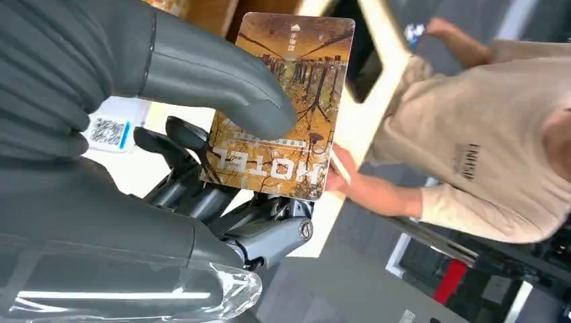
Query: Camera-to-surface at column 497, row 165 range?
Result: 0.588 m
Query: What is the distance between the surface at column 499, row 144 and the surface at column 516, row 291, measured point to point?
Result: 0.368 m
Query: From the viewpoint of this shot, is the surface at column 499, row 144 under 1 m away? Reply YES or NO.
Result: YES
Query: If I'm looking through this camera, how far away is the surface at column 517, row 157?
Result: 0.565 m
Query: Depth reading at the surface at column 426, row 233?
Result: 1.001 m
